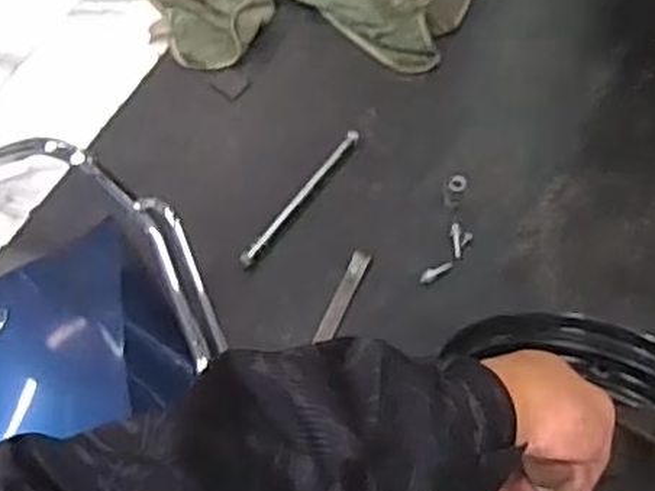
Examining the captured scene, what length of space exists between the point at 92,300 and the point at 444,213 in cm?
43.7

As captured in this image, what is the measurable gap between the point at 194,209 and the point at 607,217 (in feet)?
1.69

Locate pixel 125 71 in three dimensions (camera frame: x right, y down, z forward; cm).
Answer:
(-28.1, -24.3, 111.0)

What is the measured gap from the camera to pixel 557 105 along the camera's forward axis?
1.09 meters

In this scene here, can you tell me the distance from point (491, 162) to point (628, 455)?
0.61 m

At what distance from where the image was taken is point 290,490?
28.8 cm

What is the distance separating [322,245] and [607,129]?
0.41m

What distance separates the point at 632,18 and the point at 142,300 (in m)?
0.83

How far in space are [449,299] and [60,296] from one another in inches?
17.49

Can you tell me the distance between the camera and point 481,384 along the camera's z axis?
36.5cm

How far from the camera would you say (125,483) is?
0.25 metres

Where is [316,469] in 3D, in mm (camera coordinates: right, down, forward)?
(-4, 79, 292)

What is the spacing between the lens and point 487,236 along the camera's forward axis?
995 millimetres

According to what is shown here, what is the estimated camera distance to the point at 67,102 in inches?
42.40

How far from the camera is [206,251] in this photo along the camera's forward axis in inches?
37.65

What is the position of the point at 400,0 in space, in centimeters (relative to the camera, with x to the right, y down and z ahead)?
(10.4, -35.2, 115.5)

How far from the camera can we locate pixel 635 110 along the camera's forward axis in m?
1.07

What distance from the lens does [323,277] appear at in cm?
98.5
